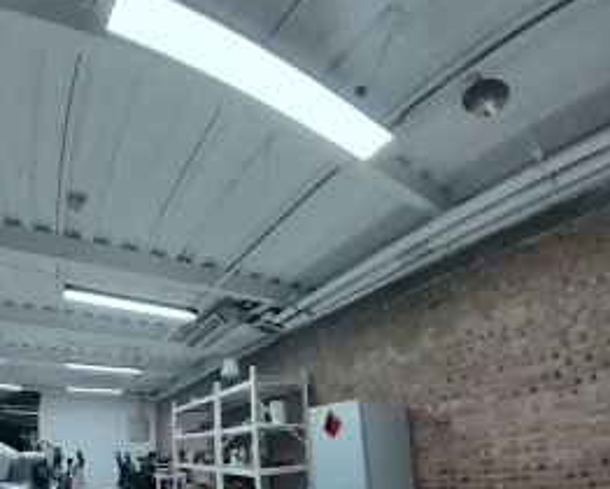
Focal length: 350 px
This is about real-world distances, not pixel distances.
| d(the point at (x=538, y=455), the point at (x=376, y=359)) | 147 centimeters |
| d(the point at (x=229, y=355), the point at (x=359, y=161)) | 362 centimeters |
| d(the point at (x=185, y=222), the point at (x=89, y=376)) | 392 centimeters |
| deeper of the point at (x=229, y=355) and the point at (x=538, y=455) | the point at (x=229, y=355) |
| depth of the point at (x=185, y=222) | 264 centimeters |
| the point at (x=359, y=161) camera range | 192 centimeters |
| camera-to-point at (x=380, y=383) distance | 260 centimeters |
